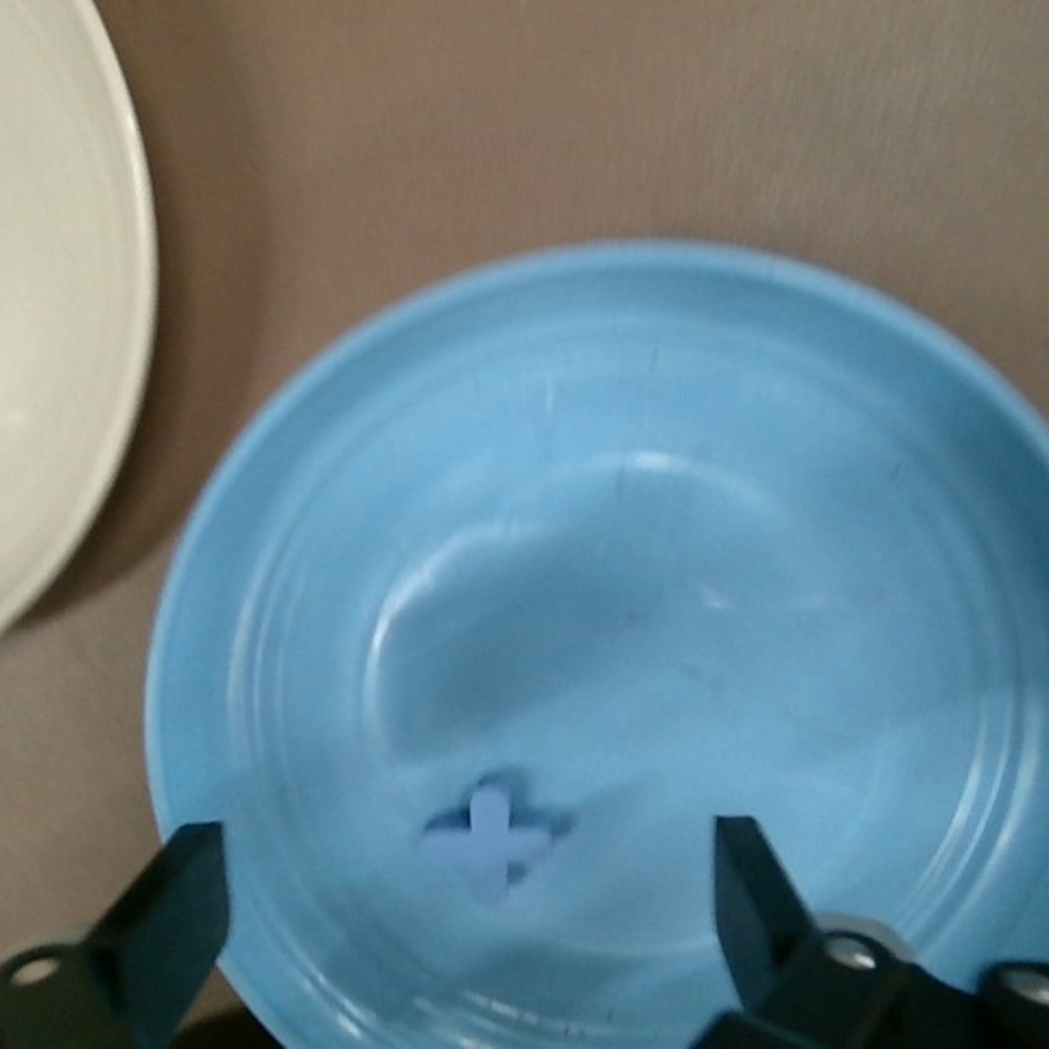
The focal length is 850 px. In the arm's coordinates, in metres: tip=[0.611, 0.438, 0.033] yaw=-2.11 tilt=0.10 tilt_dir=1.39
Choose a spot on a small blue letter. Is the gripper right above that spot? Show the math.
Small blue letter: at (494, 833)
Going straight down, the gripper lands at: (484, 781)
Offset right in the picture ≈ 0.003 m
Offset up in the picture ≈ -0.011 m
Picture right, in the arm's axes = (cos(yaw), sin(yaw)) = (cos(-2.11), sin(-2.11)) = (-0.513, -0.858)
Picture up, in the arm's axes = (-sin(yaw), cos(yaw)) = (0.858, -0.513)
Move = offset right × picture right + offset up × picture up = 0.003 × (-0.513, -0.858) + (-0.011) × (0.858, -0.513) = (-0.011, 0.003) m
New position = tip + move = (0.611, 0.438) + (-0.011, 0.003) = (0.600, 0.441) m
Distance to move = √((-0.011)² + 0.003²) = 0.011 m
Lined up (within 0.02 m)? 0.011 < 0.02, so yes
